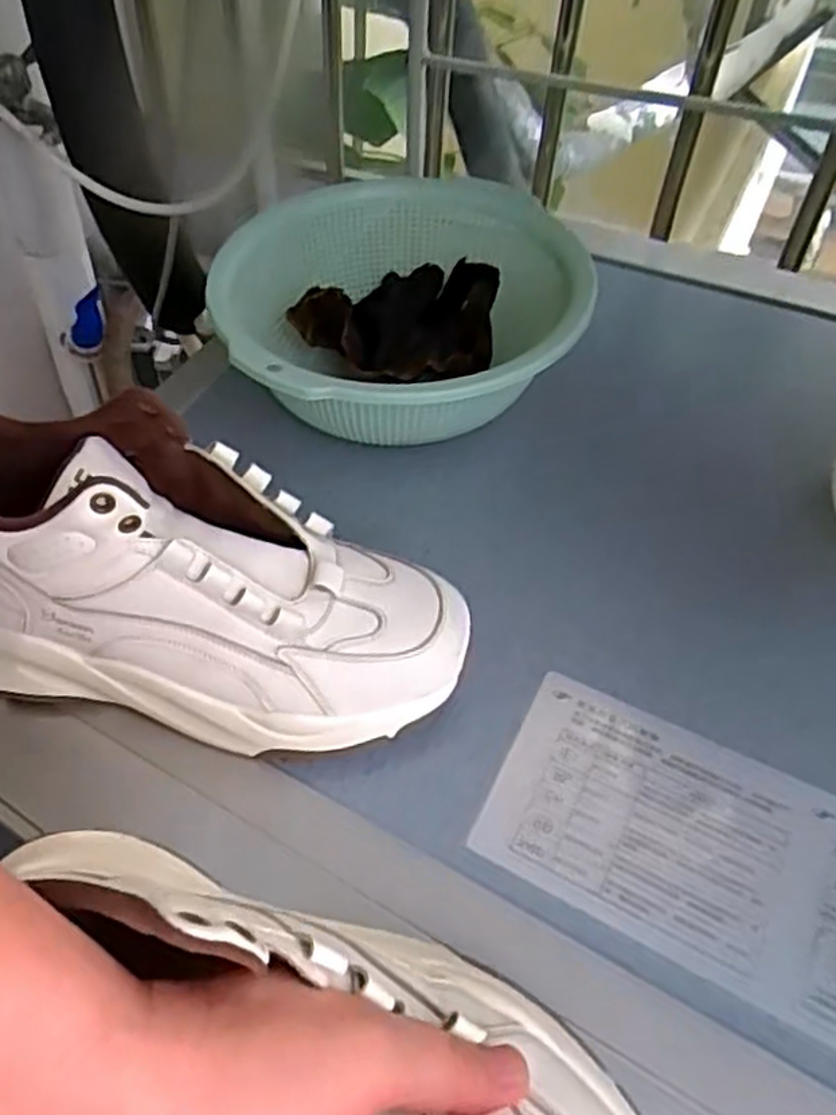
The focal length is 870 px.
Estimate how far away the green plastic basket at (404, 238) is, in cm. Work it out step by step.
Opposite edges: (205, 302), (597, 302)
Real size ≈ 24.2 cm
Size in the image = 597 − 205 = 392 px
Distance from the camera = focal length × real size / size in the image = 870 × 24.2 / 392 = 53.7 cm
